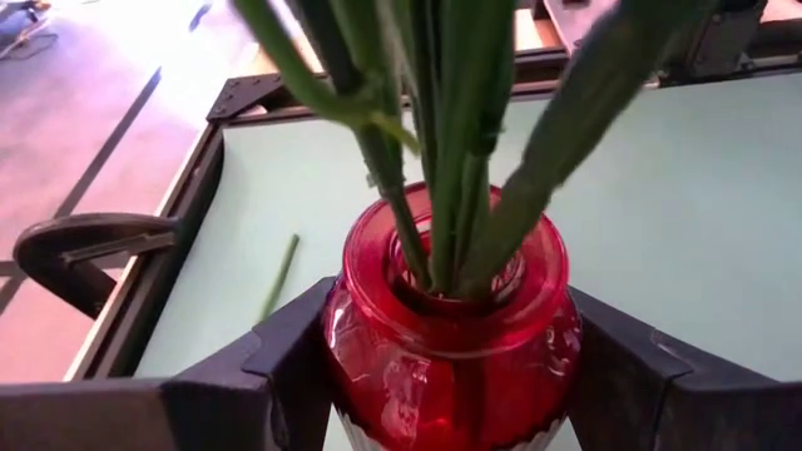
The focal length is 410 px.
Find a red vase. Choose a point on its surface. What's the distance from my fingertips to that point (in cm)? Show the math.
Where the fingertips would meet: pixel (442, 300), depth ~ 11.0 cm
Red vase: pixel (455, 370), depth ~ 6.8 cm
Ahead = object depth - fingertip depth = 6.8 - 11.0 = -4.2 cm
Right of the fingertips ~ -0.2 cm
Down from the fingertips ~ 0.5 cm
Distance = sqrt(ahead**2 + right**2 + down**2) = sqrt((-4.2)**2 + (-0.2)**2 + 0.5**2) = 4.2 cm
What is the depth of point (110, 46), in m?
2.607
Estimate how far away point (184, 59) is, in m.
2.366
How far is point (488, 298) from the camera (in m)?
0.072
